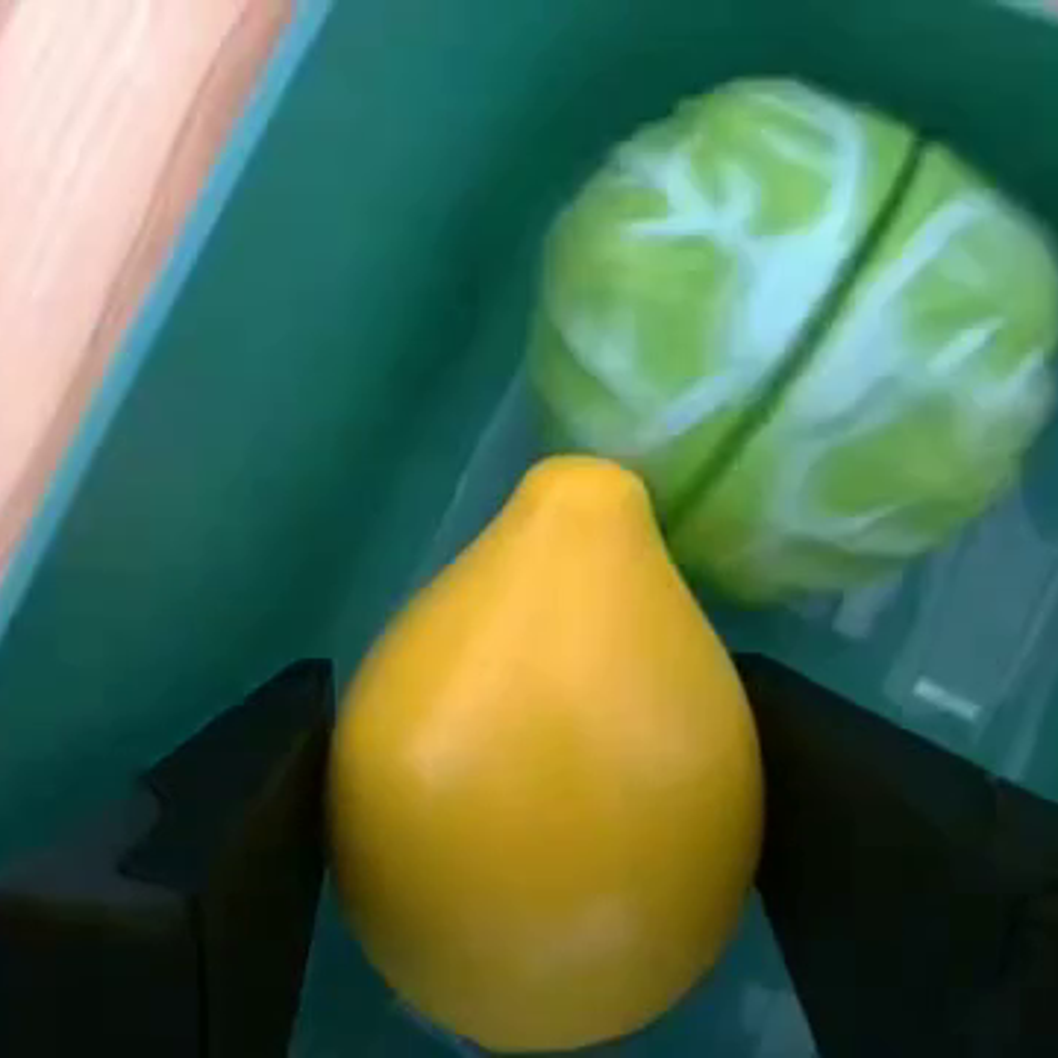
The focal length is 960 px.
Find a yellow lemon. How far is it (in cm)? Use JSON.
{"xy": [551, 780], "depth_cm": 7.9}
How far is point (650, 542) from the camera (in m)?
0.086
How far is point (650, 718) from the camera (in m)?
0.080
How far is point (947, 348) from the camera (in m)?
0.088
